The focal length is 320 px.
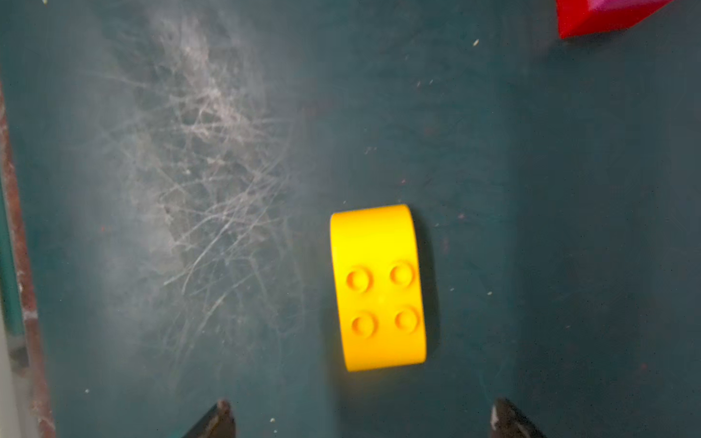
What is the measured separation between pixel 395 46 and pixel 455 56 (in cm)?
2.6

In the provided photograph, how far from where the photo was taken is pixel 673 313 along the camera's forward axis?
14.4 cm

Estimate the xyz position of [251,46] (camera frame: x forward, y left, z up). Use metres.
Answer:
(0.143, 0.042, 0.068)

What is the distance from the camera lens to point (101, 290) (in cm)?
14.3

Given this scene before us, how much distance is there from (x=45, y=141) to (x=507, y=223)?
0.673 feet

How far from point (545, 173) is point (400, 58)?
3.12 inches

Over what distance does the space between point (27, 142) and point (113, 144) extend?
0.123ft

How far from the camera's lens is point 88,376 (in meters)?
0.14

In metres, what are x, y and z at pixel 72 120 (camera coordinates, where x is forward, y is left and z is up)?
(0.143, 0.120, 0.039)

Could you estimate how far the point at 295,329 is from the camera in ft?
0.47

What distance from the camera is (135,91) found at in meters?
0.14

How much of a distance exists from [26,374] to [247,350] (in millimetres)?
100

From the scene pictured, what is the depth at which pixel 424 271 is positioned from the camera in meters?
0.14

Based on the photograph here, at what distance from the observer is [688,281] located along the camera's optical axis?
0.472 feet

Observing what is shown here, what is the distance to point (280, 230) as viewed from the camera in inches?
5.64

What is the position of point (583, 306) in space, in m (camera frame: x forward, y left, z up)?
(0.144, -0.105, -0.037)

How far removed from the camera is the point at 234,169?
0.469ft

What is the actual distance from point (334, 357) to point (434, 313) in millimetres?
49
